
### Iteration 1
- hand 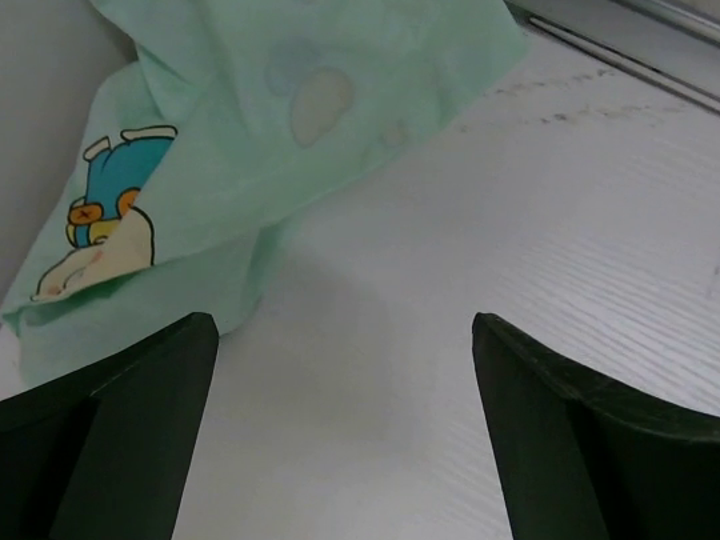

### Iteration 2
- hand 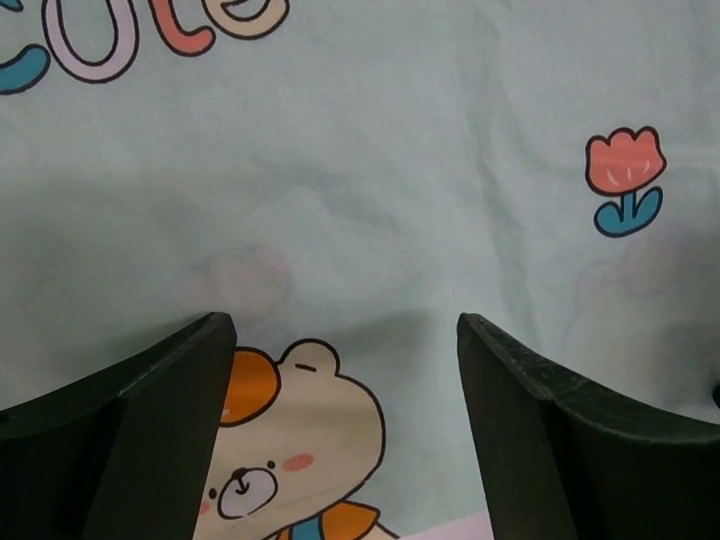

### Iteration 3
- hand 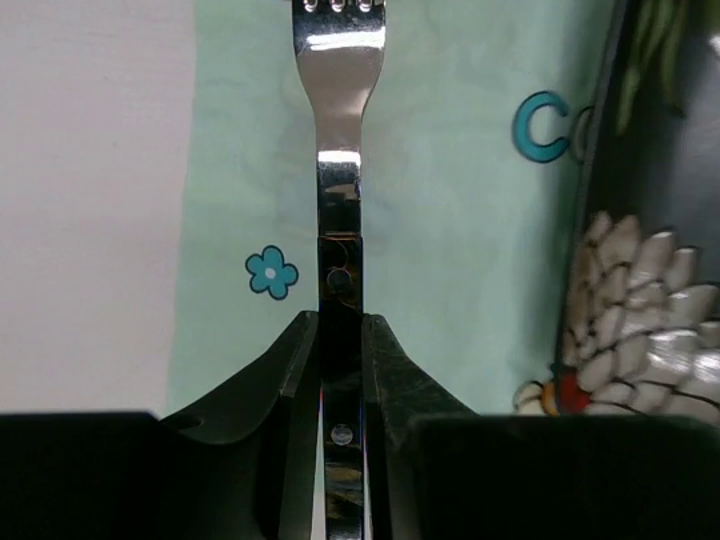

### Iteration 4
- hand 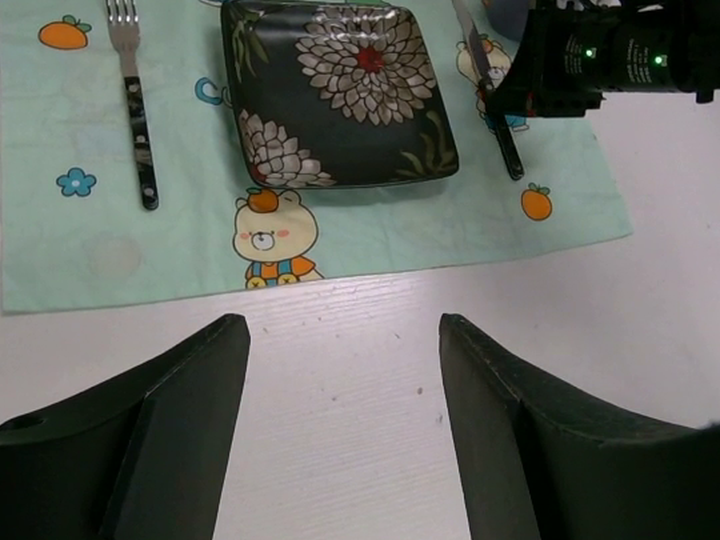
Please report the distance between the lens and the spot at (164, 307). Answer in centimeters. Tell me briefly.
38.0 centimetres from the camera.
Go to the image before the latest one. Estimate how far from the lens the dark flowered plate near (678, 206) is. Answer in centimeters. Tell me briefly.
Maybe 18.1 centimetres.
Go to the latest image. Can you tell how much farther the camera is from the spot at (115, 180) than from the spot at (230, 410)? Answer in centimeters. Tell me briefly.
26.8 centimetres behind.
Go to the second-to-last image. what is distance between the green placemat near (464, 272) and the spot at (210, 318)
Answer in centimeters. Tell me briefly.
Straight line: 12.4 centimetres.
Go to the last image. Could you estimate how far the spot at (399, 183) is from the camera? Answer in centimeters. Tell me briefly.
It's roughly 45.2 centimetres from the lens.
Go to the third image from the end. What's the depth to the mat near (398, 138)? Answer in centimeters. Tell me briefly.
Looks like 14.8 centimetres.
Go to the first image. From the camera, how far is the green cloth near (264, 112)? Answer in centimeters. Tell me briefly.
Roughly 19.5 centimetres.
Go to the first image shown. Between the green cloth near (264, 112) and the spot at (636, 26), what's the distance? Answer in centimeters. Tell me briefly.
Just about 17.4 centimetres.
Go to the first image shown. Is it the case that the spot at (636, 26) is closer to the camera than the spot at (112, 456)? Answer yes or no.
no
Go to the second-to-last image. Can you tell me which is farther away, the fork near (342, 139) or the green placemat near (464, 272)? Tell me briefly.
Looks like the green placemat.
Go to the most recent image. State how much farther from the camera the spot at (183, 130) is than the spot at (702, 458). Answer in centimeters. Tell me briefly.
It's 38.8 centimetres farther away.
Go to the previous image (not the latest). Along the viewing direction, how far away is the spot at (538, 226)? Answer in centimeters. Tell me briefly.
Roughly 20.3 centimetres.
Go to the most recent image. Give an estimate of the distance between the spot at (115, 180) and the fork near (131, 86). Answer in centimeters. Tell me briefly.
About 8.4 centimetres apart.
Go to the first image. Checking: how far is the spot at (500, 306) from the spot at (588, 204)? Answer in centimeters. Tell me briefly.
Estimated: 6.0 centimetres.
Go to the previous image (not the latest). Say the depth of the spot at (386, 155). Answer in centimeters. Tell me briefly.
21.8 centimetres from the camera.
